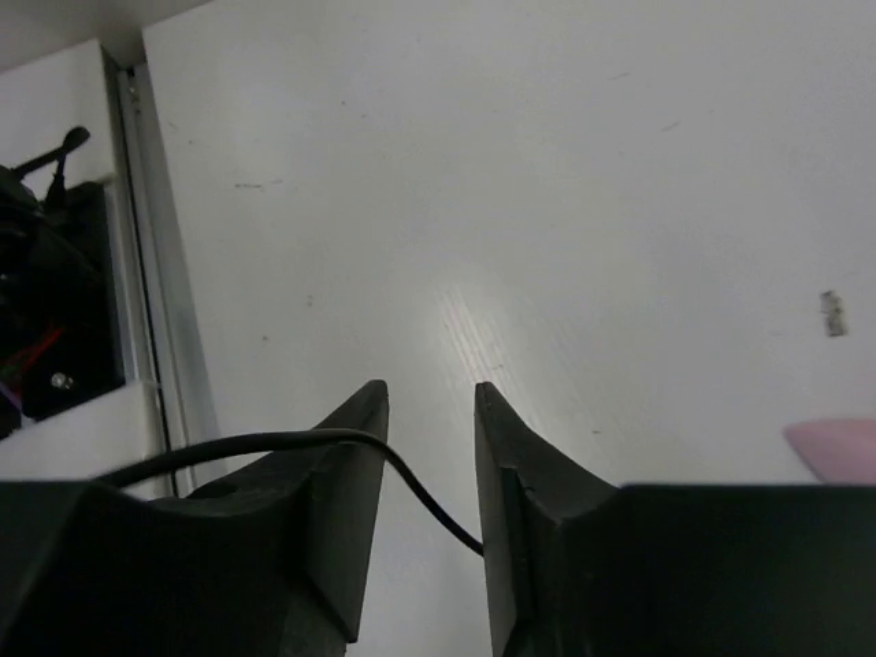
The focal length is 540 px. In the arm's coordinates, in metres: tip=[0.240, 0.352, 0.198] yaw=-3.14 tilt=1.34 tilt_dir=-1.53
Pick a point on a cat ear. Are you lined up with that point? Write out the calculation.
Cat ear: at (838, 448)
Where the gripper would land if lowered vertically: (488, 496)
Offset right in the picture ≈ 0.186 m
Offset up in the picture ≈ 0.019 m
Picture right, in the arm's axes = (cos(yaw), sin(yaw)) = (cos(-3.14), sin(-3.14)) = (-1.000, -0.002)
Picture up, in the arm's axes = (-sin(yaw), cos(yaw)) = (0.002, -1.000)
Move = offset right × picture right + offset up × picture up = 0.186 × (-1.000, -0.002) + 0.019 × (0.002, -1.000) = (-0.186, -0.019) m
Goal = tip + move = (0.240, 0.352) + (-0.186, -0.019) = (0.054, 0.333) m
Distance to move = √((-0.186)² + (-0.019)²) = 0.187 m
Lined up (within 0.02 m)? 0.187 ≥ 0.02, so no
